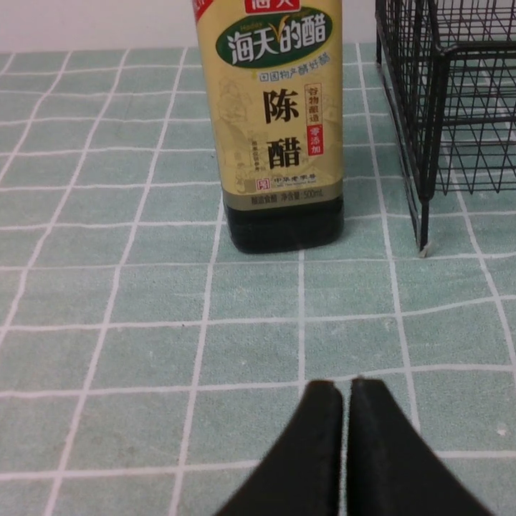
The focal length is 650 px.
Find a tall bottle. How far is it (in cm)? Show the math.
Pixel: (279, 129)
Edge pixels: (212, 126), (341, 125)
Apparent size = √((341 − 212)² + (126 − 125)²) = 129 px
True size ≈ 6.4 cm
Distance = focal length × true size / apparent size = 650 × 6.4 / 129 = 32.2 cm
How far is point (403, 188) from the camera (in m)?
0.42
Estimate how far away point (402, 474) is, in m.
0.08
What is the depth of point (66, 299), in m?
0.32
